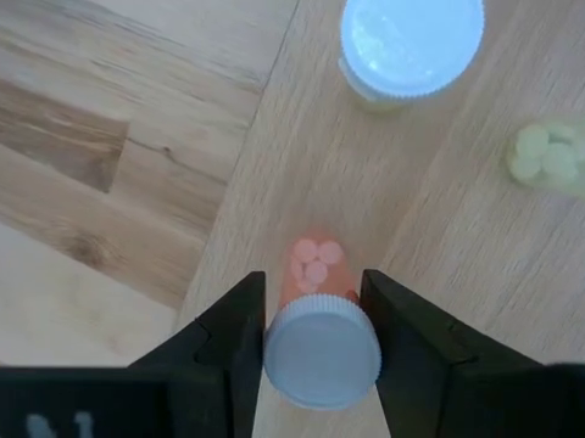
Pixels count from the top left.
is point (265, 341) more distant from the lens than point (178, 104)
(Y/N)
N.

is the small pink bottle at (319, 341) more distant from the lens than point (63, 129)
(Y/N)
N.

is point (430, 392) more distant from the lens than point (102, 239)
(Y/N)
N.

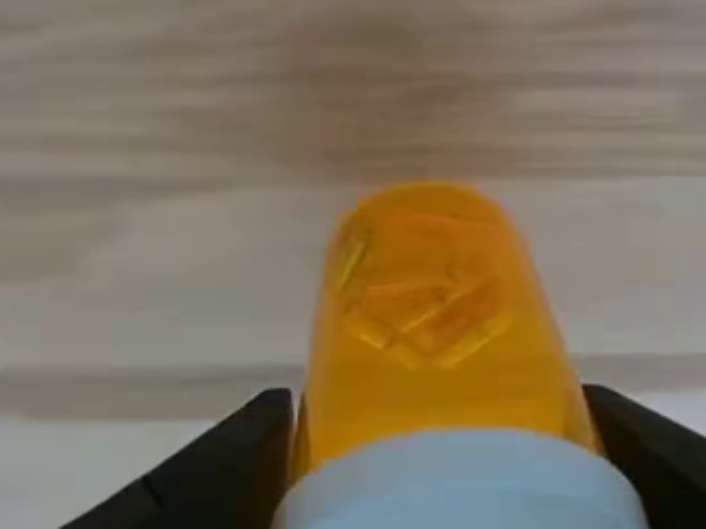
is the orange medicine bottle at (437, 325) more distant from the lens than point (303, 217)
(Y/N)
N.

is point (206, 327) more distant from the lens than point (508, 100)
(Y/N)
Y.

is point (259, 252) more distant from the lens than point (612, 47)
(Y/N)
Y.

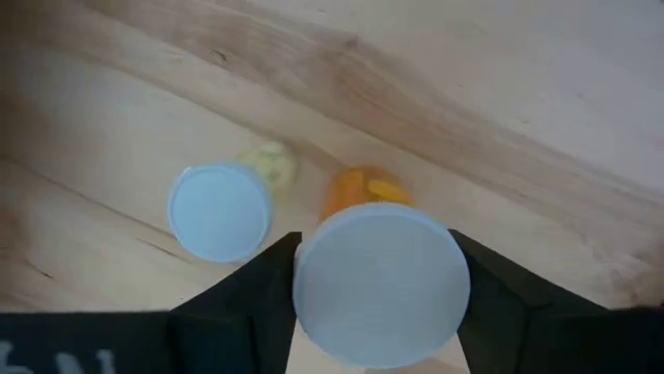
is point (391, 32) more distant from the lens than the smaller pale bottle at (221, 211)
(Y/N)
Y.

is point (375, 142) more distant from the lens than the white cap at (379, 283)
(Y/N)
Y.

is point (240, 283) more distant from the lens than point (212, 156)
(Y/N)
N.

